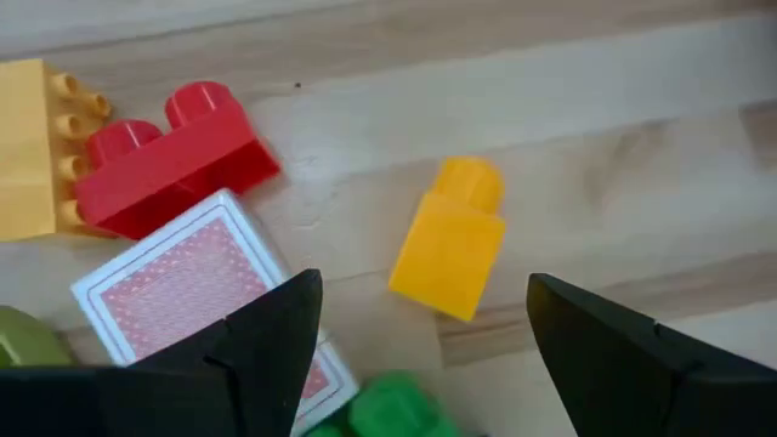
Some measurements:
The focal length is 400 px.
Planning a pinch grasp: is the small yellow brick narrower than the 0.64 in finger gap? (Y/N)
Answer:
N.
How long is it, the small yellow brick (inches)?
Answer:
2.2 in.
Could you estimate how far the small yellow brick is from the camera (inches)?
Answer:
5.3 in.
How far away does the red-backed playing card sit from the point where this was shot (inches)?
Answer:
5.6 in.
